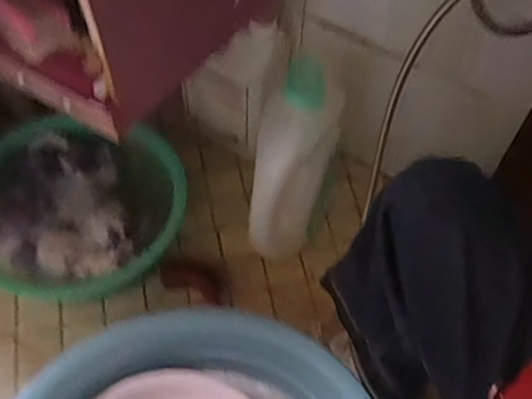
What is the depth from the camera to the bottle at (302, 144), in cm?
81.8
